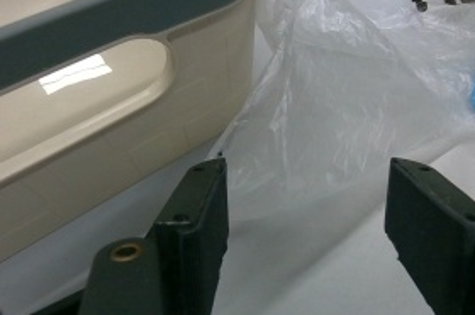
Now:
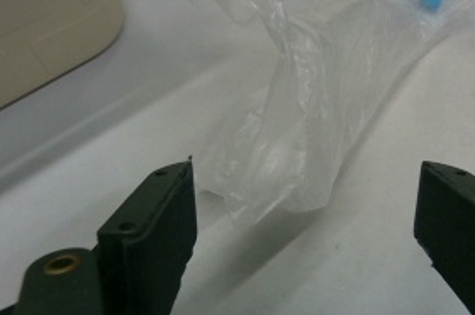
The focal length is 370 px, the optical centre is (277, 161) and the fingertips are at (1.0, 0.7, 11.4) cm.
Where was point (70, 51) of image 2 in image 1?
[208, 128]
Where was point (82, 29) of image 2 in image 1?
[222, 110]
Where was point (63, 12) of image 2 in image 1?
[214, 98]
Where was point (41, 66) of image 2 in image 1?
[185, 142]
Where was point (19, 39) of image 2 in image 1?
[179, 122]
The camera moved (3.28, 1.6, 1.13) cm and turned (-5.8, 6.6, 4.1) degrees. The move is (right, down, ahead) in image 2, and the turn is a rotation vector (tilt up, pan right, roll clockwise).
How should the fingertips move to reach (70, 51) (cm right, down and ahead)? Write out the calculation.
Match in image 1: (208, 128)
Lens distortion: small
Without the rotation = (208, 128) rotated by (5.8, -6.6, -4.1) degrees = (158, 95)
Shift in x = 158 − 70 = 88 px
Pixels from centre = 158 − 277 = -119 px
Depth = (focal length × move right − pixels from centre × move ahead) / shift = (370 × 3.28 − (-119) × 1.13) / 88 = (1213.6 − (-134.47)) / 88 = 1348.07 / 88 = 15.3 cm
Right of the camera = (x − centre x) × depth / focal length = (70 − 277) × 15.3 / 370 = -8.6 cm
Down from the camera = (y − centre y) × depth / focal length = (51 − 161) × 15.3 / 370 = -4.5 cm
Offset = (right, down, depth) − fingertips = (-8.6, -4.5, 15.3) − (1.0, 0.7, 11.4) = (-9.6, -5.2, 3.9) cm
Is that point where the fingertips would close? no
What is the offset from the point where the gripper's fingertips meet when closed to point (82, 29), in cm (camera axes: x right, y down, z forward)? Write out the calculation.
Match in image 1: (222, 110)
Lens distortion: small
Without the rotation = (222, 110) rotated by (5.8, -6.6, -4.1) degrees = (171, 75)
Shift in x = 171 − 82 = 89 px
Pixels from centre = 171 − 277 = -106 px
Depth = (focal length × move right − pixels from centre × move ahead) / shift = (370 × 3.28 − (-106) × 1.13) / 89 = (1213.6 − (-119.78)) / 89 = 1333.38 / 89 = 15.0 cm
Right of the camera ≈ -8.1 cm
Down from the camera ≈ -5.4 cm
Offset = (right, down, depth) − fingertips = (-8.1, -5.4, 15.0) − (1.0, 0.7, 11.4) = (-9.1, -6.1, 3.6) cm
Is that point where the fingertips would close? no
